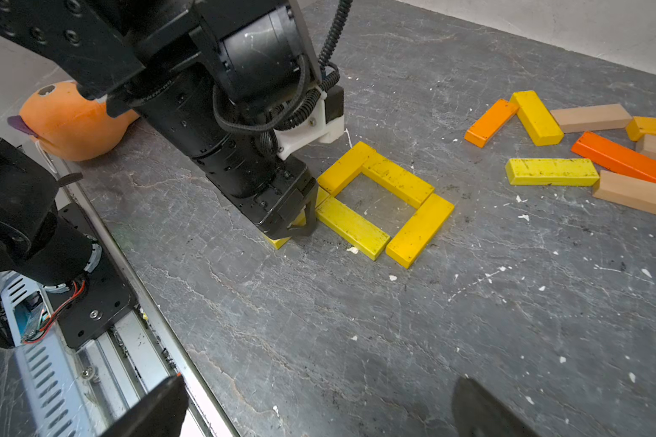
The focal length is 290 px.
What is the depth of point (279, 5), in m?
0.14
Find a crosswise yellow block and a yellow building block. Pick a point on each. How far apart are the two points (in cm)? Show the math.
Crosswise yellow block: pixel (379, 168), depth ≈ 36.5 cm
Yellow building block: pixel (421, 228), depth ≈ 31.3 cm
Gap in the image plane ≈ 8.1 cm
Depth gap = 36.5 - 31.3 = 5.2 cm
Total distance = √(gap in the image plane² + depth gap²) = √(8.1² + 5.2²) = 9.6 cm
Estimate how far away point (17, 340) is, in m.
0.30
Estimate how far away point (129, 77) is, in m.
0.15
